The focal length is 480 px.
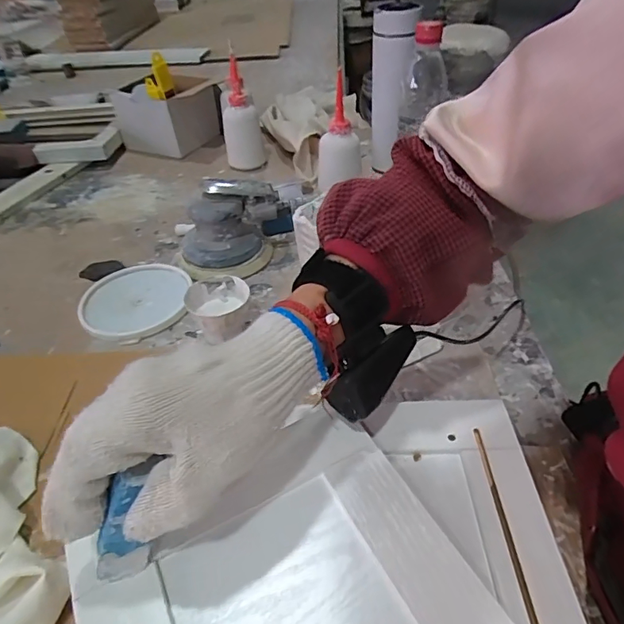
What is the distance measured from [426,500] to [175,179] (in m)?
0.66

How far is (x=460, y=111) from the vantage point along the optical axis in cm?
30.3

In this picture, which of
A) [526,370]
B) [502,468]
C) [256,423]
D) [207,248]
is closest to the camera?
[256,423]

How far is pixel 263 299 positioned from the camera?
1.752 ft

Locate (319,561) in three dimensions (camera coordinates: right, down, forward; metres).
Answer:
(0.004, 0.129, 0.247)

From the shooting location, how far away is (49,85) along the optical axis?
1.24 meters

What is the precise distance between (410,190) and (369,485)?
0.17 meters

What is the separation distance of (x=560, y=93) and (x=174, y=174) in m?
0.67

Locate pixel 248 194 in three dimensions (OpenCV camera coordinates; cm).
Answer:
(-7.2, -13.3, 54.3)

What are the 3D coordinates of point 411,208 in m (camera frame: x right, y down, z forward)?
(0.056, -0.058, 0.268)

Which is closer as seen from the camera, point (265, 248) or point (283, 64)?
point (265, 248)

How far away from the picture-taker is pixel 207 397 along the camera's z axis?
0.21 meters

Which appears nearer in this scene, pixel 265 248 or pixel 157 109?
pixel 265 248

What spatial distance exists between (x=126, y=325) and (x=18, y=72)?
45.43 inches

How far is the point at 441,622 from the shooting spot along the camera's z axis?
0.22m

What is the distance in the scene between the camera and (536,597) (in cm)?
24.5

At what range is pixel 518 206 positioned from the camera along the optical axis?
26.6 cm

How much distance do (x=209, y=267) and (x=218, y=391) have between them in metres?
0.36

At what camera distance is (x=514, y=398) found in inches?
16.24

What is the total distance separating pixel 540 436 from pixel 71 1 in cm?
169.6

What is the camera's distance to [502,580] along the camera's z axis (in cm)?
24.6

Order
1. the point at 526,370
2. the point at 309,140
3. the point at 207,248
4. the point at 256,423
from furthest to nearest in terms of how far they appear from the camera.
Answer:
the point at 309,140
the point at 207,248
the point at 526,370
the point at 256,423

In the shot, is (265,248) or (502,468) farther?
(265,248)
